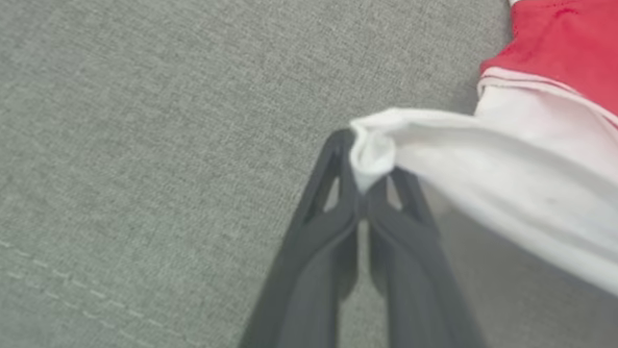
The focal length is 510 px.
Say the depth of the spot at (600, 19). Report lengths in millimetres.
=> It's about 215 mm away.
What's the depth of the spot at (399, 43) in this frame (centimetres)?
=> Looks like 19.7 cm.
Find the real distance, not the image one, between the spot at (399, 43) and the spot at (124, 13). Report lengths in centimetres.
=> The distance is about 10.3 cm.
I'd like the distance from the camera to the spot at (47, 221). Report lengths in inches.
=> I'd say 6.7 in.
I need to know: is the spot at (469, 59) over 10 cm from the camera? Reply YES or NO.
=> YES
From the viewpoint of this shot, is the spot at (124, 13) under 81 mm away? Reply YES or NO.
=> NO
